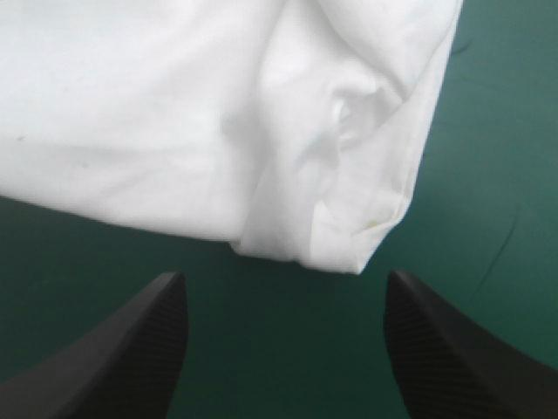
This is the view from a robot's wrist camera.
Input: Roughly how far is the spot at <534, 202> from the spot at <351, 15> in the actual scene? Measure in centimetres.
Output: approximately 9.4 centimetres
Input: For the spot at <187, 269> and the spot at <351, 15>, whose distance to the camera is larger?
Output: the spot at <187, 269>
Input: The spot at <18, 74> and the spot at <457, 381>: which one is nearer to the camera?
Output: the spot at <457, 381>
Input: Between the spot at <534, 202> and the spot at <31, 361>, which is nearer the lens?
Output: the spot at <534, 202>
